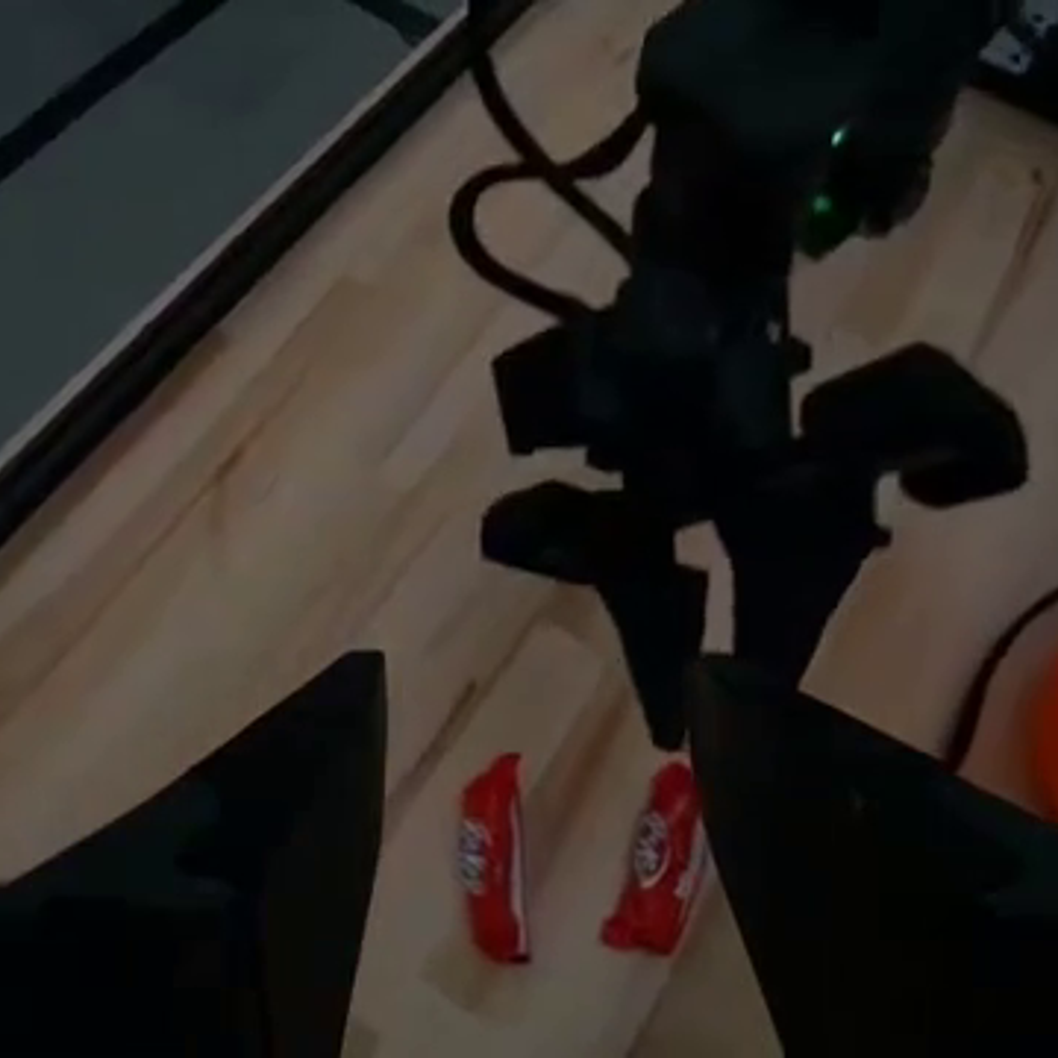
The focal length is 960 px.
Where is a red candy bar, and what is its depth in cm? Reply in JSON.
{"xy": [492, 871], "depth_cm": 43.8}
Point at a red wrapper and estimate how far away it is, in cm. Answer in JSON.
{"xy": [668, 862], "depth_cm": 44.5}
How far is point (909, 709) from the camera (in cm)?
48.7
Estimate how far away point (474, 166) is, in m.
0.633
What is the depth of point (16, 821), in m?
0.434
